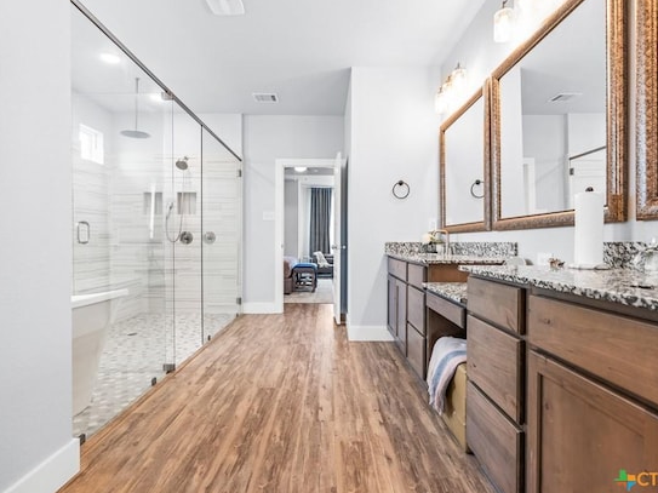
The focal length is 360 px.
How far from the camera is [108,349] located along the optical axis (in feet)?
6.69

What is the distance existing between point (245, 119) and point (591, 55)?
406 centimetres

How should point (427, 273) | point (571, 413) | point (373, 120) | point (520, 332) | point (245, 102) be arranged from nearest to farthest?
point (571, 413), point (520, 332), point (427, 273), point (373, 120), point (245, 102)

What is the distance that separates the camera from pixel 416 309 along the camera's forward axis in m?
2.40

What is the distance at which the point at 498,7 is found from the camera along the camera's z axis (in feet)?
7.85

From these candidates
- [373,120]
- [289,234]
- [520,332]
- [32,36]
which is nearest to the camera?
[520,332]

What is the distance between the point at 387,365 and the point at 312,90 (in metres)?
2.97

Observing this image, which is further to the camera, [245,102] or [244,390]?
[245,102]

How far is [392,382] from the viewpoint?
2469 mm

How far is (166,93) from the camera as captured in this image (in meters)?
2.66

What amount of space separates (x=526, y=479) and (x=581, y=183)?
1211 millimetres

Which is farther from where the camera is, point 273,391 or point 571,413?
point 273,391

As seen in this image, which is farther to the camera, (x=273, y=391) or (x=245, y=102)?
(x=245, y=102)

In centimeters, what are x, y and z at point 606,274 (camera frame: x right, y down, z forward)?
(82, 8, 107)

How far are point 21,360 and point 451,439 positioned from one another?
1.78 m

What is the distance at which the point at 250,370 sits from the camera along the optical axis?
8.79 feet

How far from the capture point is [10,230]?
3.96 feet

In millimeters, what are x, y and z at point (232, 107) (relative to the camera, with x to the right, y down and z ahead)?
(-1201, -1729, 4521)

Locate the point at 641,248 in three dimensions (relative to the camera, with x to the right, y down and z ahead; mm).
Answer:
(1078, 8, 1248)

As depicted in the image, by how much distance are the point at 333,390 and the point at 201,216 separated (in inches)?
81.1

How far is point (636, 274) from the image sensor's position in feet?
3.48

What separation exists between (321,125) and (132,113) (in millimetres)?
2910

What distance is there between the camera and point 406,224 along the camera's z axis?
11.7 feet
